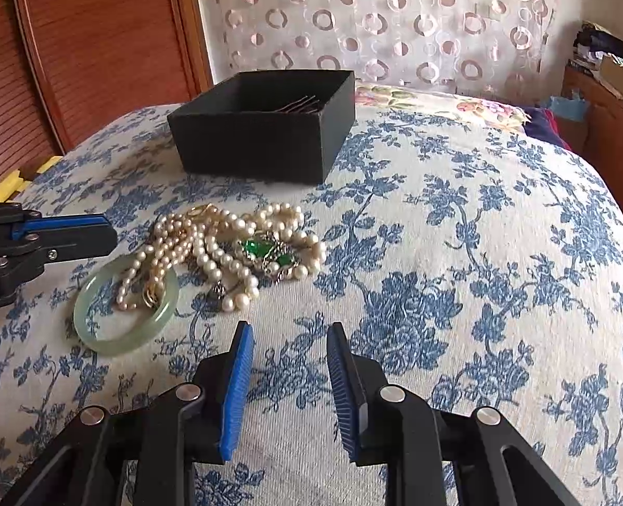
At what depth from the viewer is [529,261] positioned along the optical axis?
0.168 m

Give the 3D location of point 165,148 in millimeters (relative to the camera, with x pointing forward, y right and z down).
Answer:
(308, -157, -114)

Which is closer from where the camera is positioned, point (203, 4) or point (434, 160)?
point (434, 160)

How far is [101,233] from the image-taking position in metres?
0.143

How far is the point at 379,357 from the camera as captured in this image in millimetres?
136

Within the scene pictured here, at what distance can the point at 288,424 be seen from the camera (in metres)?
0.118

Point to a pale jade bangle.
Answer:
[125, 339]

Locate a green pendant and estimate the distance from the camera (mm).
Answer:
(263,251), 178 mm

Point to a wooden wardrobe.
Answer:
(83, 7)

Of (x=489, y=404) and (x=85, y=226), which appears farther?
(x=85, y=226)

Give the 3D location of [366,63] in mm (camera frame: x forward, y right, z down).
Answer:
(1798, 375, -1220)

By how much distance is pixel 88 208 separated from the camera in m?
0.241

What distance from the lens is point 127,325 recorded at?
0.154 metres

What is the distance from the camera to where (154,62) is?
98.4cm

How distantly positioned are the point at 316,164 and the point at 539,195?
18.7 centimetres

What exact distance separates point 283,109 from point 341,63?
191.8cm

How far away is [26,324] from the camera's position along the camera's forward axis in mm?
152

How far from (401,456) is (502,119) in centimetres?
131.7

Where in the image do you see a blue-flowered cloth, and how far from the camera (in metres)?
(473, 266), 0.169 metres

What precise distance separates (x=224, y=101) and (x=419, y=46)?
74.97 inches

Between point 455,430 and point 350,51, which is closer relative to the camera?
point 455,430
